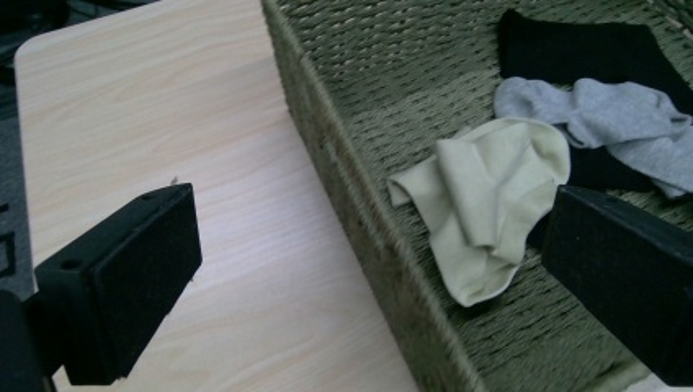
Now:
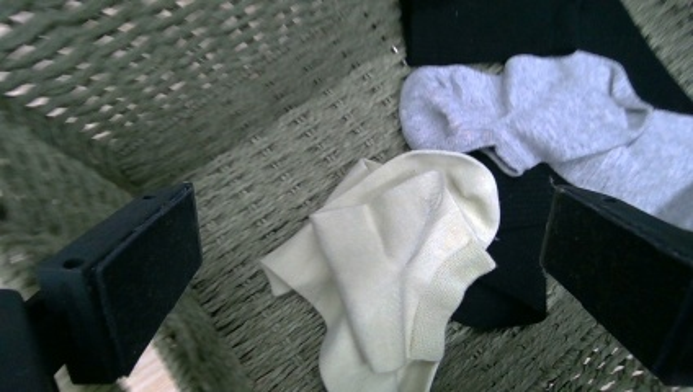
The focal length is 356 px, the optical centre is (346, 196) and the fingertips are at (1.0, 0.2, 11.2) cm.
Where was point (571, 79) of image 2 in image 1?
[625, 94]
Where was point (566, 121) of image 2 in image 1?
[622, 117]
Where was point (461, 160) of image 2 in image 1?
[542, 127]
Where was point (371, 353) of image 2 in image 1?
[474, 231]
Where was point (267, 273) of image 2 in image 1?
[390, 189]
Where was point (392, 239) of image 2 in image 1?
[492, 163]
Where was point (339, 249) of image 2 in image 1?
[454, 162]
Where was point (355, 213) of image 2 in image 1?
[466, 144]
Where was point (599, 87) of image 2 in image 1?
[648, 100]
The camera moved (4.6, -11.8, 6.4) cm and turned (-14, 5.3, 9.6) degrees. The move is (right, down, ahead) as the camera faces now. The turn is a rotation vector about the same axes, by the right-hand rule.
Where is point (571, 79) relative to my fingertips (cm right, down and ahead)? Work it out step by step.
Match in image 1: (625, 94)
Lens distortion: small
Corrected for the turn = (625, 94) rotated by (14, -5.3, -9.6) degrees = (576, -46)
Parallax in y = -46 - 79 = -125 px
Pixels from centre = -46 - 196 = -242 px
Depth = (focal length * move down - pixels from centre * move ahead) / parallax = (356 * (-11.8) - (-242) * 6.4) / (-125) = (-4200.8 - (-1548.8)) / (-125) = -2652 / (-125) = 21.2 cm
Right of the camera ~ 13.5 cm
Down from the camera ~ -7.1 cm
Offset = (right, down, depth) - fingertips = (13.5, -7.1, 21.2) - (1.0, 0.2, 11.2) = (12.5, -7.3, 10.0) cm
Would the fingertips close on that exact spot? no
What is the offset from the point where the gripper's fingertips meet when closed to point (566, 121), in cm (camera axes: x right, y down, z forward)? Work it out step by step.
Match in image 1: (622, 117)
Lens distortion: small
Corrected for the turn = (622, 117) rotated by (14, -5.3, -9.6) degrees = (573, -18)
Parallax in y = -18 - 121 = -139 px
Pixels from centre = -18 - 196 = -214 px
Depth = (focal length * move down - pixels from centre * move ahead) / parallax = (356 * (-11.8) - (-214) * 6.4) / (-139) = (-4200.8 - (-1369.6)) / (-139) = -2831.2 / (-139) = 20.4 cm
Right of the camera = (x - centre x) * depth / focal length = (566 - 346) * 20.4 / 356 = 12.6 cm
Down from the camera = (y - centre y) * depth / focal length = (121 - 196) * 20.4 / 356 = -4.3 cm
Offset = (right, down, depth) - fingertips = (12.6, -4.3, 20.4) - (1.0, 0.2, 11.2) = (11.6, -4.5, 9.2) cm
Would the fingertips close on that exact spot? no
